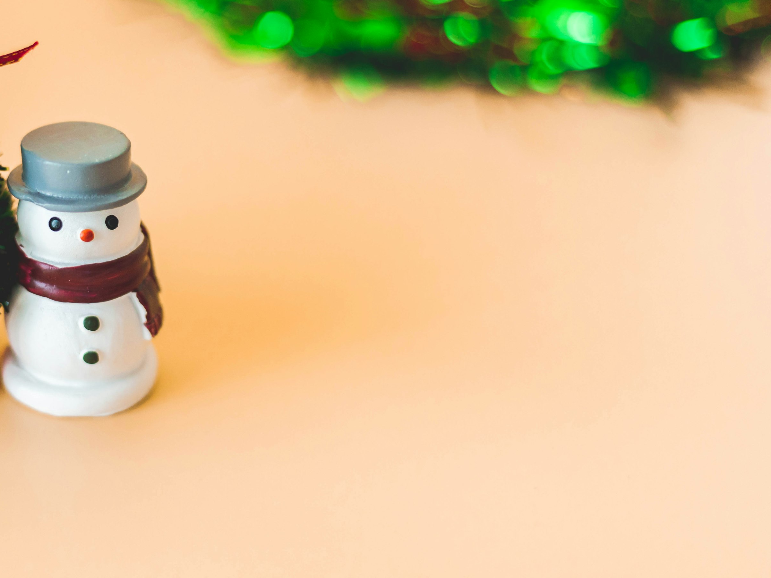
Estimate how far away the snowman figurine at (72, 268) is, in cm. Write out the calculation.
Edges: (89, 122), (79, 416)
Actual span ~ 4.9 cm
Span in pixels = sqrt((89 - 79)**2 + (416 - 122)**2) = 294 px
Focal length ~ 2990 px
Depth = focal length * actual span / span in pixels = 2990 * 4.9 / 294 = 49.8 cm
